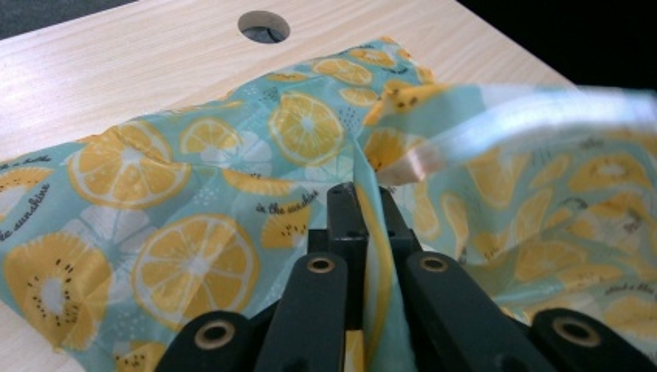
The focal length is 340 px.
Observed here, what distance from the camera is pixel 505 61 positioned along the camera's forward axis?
406 mm

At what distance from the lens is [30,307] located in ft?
0.485

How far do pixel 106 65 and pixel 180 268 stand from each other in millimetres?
196

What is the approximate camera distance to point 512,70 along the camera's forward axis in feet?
1.308

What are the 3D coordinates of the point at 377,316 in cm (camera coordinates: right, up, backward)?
(1.0, -2.7, -7.1)

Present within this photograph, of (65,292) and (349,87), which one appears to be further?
(349,87)

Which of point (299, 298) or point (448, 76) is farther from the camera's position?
point (448, 76)

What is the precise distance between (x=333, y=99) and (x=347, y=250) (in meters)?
0.181

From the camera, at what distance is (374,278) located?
0.245 feet

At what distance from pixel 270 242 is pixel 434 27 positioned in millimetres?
356

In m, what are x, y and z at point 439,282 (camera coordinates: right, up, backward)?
(0.022, -0.019, -0.065)

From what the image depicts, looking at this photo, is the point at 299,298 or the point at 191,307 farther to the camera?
the point at 191,307

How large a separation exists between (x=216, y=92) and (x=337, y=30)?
158 mm

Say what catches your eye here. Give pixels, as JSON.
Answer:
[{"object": "cloth", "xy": [194, 163]}]

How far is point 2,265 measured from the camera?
0.484 feet

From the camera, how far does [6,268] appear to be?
0.484ft

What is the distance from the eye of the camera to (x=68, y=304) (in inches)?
5.79

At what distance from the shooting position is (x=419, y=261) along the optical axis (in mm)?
73
